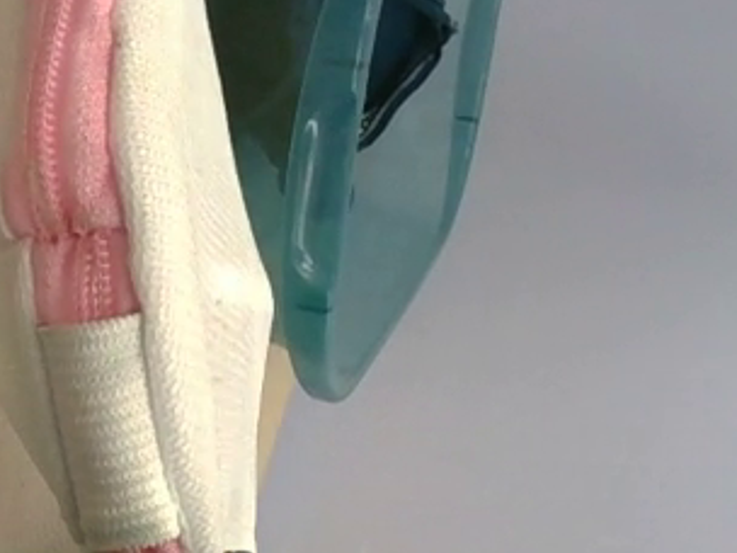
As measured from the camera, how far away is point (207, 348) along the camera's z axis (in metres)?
0.126

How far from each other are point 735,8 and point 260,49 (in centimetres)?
57.3

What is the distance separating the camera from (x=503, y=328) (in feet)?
2.640

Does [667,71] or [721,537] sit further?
[667,71]

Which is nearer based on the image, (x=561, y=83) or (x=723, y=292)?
(x=723, y=292)

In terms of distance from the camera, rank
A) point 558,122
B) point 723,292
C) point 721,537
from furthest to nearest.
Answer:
point 558,122, point 723,292, point 721,537

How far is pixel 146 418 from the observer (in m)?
0.113

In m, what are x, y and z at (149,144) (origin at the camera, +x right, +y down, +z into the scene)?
(-0.024, -0.014, 0.114)

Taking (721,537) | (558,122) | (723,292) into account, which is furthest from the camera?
(558,122)

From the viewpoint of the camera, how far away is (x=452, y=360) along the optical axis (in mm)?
799

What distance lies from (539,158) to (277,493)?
13.09 inches

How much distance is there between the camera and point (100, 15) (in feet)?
0.367

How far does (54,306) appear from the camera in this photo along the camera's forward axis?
10.9 centimetres

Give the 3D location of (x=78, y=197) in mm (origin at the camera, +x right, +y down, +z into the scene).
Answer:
(-31, -8, 109)

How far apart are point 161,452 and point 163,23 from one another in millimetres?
48

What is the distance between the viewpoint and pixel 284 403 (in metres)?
0.763

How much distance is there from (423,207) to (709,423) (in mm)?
263

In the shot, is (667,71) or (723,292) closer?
(723,292)

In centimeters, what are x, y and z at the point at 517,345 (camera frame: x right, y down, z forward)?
(10.9, 5.4, 79.8)

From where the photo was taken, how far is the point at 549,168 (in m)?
0.849

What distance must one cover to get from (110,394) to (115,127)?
0.029m

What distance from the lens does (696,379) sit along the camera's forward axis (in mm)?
778

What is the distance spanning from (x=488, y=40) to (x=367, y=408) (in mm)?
275
